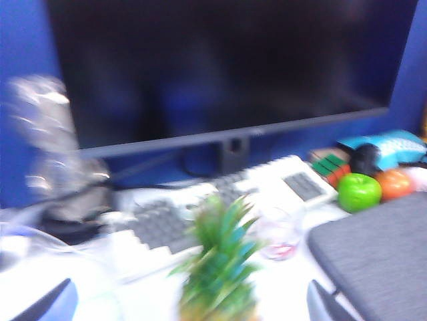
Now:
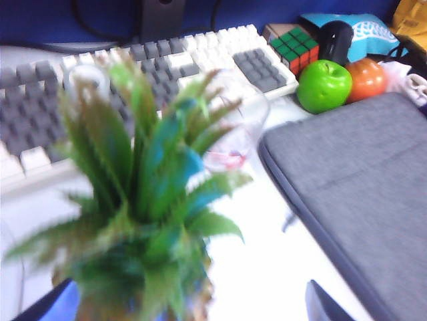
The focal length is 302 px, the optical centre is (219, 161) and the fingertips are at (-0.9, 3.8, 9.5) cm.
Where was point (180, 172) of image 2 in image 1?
[234, 234]
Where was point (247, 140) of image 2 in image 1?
[294, 234]
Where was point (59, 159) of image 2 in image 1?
[176, 252]
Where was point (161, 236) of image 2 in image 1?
[229, 264]
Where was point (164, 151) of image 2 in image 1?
[228, 225]
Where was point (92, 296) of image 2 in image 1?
[194, 297]
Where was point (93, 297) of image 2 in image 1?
[194, 298]
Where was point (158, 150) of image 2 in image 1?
[226, 225]
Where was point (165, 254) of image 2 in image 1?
[231, 274]
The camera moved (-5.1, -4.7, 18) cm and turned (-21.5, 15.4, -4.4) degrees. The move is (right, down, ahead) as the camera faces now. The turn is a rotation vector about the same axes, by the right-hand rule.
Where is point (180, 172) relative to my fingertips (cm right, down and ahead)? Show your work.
In image 1: (234, 234)
Lens distortion: small
Corrected for the turn = (234, 234) rotated by (21.5, -15.4, 4.4) degrees = (150, 117)
Disparity in y = 117 − 172 = -55 px
Pixels from centre = 117 − 161 = -44 px
Depth = (focal length × move down − pixels from centre × move ahead) ÷ disparity = (302 × (-4.7) − (-44) × 18) ÷ (-55) = (-1419.4 − (-792)) ÷ (-55) = -627.4 ÷ (-55) = 11.4 cm
Right of the camera = (x − centre x) × depth ÷ focal length = (180 − 219) × 11.4 ÷ 302 = -1.5 cm
Down from the camera = (y − centre y) × depth ÷ focal length = (172 − 161) × 11.4 ÷ 302 = 0.4 cm
From the fingertips = (right, down, depth) − fingertips = (-1.5, 0.4, 11.4) − (-0.9, 3.8, 9.5) = (-0.6, -3.4, 1.9) cm
Would closing now pinch that exact spot? no
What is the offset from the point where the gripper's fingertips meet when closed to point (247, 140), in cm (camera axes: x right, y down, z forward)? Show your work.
In image 1: (294, 234)
Lens distortion: small
Corrected for the turn = (294, 234) rotated by (21.5, -15.4, 4.4) degrees = (209, 120)
Disparity in x = 209 − 247 = -38 px
Pixels from centre = 209 − 219 = -10 px
Depth = (focal length × move right − pixels from centre × move ahead) ÷ disparity = (302 × (-5.1) − (-10) × 18) ÷ (-38) = (-1540.2 − (-180)) ÷ (-38) = -1360.2 ÷ (-38) = 35.8 cm
Right of the camera = (x − centre x) × depth ÷ focal length = (247 − 219) × 35.8 ÷ 302 = 3.3 cm
Down from the camera = (y − centre y) × depth ÷ focal length = (140 − 161) × 35.8 ÷ 302 = -2.5 cm
From the fingertips = (right, down, depth) − fingertips = (3.3, -2.5, 35.8) − (-0.9, 3.8, 9.5) = (4.2, -6.3, 26.3) cm
Would closing now pinch that exact spot? no
